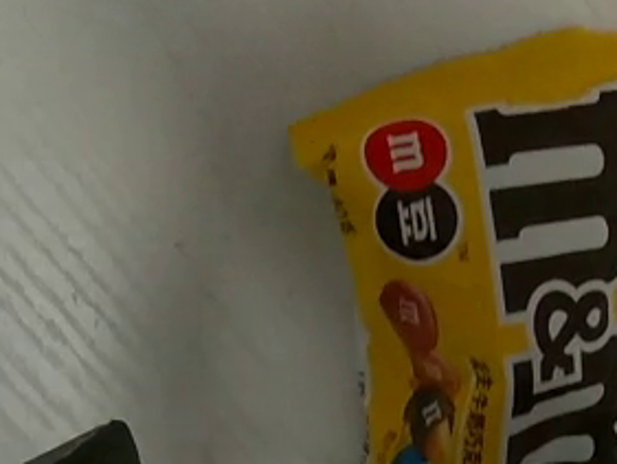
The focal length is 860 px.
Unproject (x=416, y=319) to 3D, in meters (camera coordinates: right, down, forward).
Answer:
(0.017, 0.014, 0.136)

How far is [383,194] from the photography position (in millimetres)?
132

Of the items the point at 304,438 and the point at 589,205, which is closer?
the point at 589,205

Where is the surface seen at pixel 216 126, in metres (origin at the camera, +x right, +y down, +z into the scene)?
(-0.016, -0.018, 0.157)

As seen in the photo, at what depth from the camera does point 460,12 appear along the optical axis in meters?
0.153

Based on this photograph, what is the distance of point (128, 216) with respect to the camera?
0.526ft

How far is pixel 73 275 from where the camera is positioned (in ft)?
0.532

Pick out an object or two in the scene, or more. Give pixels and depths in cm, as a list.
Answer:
- yellow candy packet (488, 403): 13.5 cm

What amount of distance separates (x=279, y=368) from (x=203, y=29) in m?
0.062

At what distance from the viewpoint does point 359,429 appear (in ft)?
0.544

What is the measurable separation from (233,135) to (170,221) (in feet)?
0.063

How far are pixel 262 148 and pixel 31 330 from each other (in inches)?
2.15

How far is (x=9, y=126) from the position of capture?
158 millimetres

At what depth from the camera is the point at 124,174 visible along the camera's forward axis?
0.522ft

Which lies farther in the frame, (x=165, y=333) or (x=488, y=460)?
(x=165, y=333)

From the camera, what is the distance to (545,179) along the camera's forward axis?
5.21 inches

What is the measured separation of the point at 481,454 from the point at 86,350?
0.250 ft
